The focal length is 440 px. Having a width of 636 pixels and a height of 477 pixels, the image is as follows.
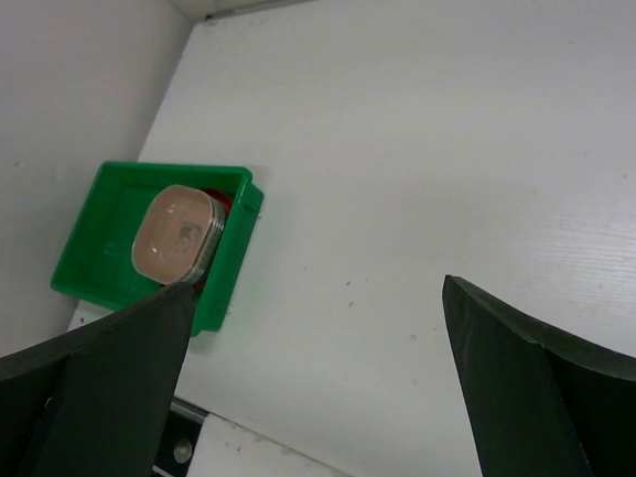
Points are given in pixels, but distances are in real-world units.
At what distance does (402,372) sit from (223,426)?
0.253 m

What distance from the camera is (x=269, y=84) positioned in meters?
0.752

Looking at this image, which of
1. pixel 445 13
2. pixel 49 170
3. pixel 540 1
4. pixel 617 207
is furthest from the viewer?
pixel 49 170

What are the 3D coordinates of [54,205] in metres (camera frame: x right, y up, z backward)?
(-0.473, 0.060, -0.791)

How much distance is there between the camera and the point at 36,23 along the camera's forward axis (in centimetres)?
74.2

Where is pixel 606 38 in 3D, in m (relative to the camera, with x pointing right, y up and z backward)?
(0.338, 0.235, -0.489)

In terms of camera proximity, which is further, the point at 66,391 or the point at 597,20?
the point at 597,20

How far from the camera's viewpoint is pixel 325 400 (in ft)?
1.678

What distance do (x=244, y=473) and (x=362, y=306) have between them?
24.7 centimetres

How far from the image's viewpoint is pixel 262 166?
2.269ft

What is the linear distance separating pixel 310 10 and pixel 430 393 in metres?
0.665

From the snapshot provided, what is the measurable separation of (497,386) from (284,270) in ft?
1.674

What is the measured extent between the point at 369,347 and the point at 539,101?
0.353 meters

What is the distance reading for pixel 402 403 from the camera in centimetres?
46.7

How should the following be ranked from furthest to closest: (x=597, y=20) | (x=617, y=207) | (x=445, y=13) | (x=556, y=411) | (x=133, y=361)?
(x=445, y=13), (x=597, y=20), (x=617, y=207), (x=133, y=361), (x=556, y=411)

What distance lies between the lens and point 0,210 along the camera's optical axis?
2.374ft

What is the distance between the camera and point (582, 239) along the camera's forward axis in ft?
1.418

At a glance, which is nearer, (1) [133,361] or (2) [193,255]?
(1) [133,361]

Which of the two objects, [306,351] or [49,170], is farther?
[49,170]

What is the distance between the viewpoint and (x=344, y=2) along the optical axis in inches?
28.83

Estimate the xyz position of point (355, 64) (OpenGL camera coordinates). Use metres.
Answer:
(0.059, 0.271, -0.670)

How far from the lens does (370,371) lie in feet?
1.627

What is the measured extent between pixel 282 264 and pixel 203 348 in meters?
0.167
